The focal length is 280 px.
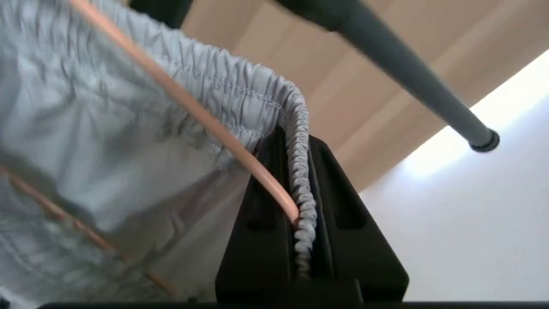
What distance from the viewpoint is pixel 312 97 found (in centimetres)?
60.5

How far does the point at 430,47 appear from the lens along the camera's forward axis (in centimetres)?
52.5

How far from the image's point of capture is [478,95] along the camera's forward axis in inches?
25.83

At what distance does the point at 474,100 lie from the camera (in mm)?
670

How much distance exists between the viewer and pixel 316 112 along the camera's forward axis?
63.8 cm

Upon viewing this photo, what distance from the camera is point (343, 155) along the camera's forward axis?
2.559 feet

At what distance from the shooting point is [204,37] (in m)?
0.42
